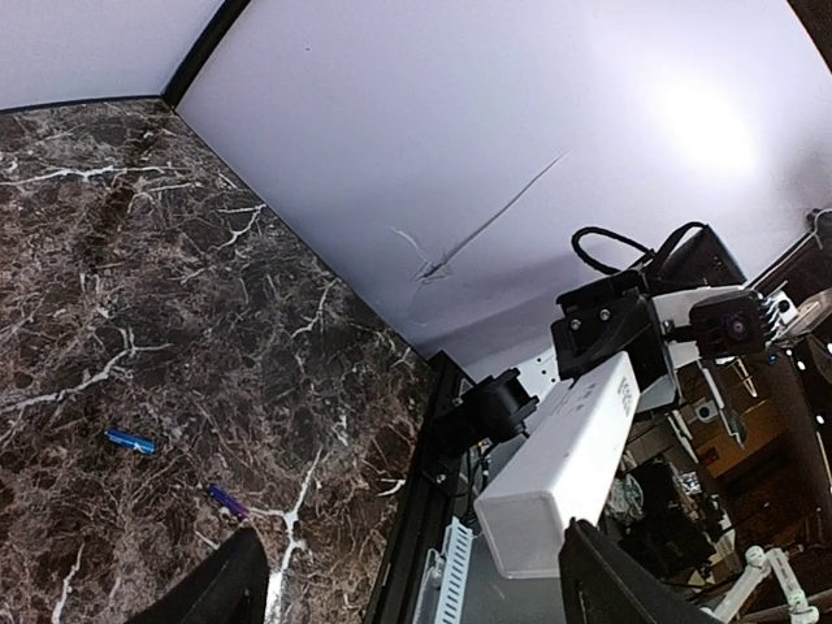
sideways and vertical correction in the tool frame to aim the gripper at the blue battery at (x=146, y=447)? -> 215 mm to the left, then 140 mm down
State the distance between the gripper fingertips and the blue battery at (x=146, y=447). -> 312 mm
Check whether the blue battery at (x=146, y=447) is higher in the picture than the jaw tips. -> yes
